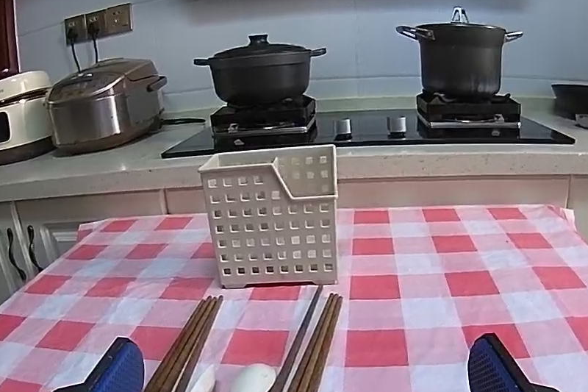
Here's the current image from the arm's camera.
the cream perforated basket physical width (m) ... 0.139
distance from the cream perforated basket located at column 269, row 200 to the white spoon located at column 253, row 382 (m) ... 0.205
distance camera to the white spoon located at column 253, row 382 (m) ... 0.351
